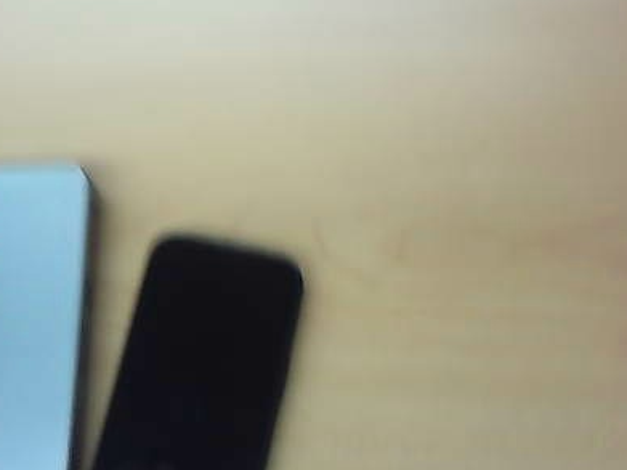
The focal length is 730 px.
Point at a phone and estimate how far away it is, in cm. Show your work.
Location: (217, 377)
Opposite edges: (114, 393), (271, 429)
Size in pixels = √((271 − 114)² + (429 − 393)²) = 161 px
True size ≈ 7.8 cm
Depth = focal length × true size ÷ size in pixels = 730 × 7.8 ÷ 161 = 35.4 cm
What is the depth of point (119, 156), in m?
0.399
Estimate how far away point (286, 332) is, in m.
0.349
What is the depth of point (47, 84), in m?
0.417
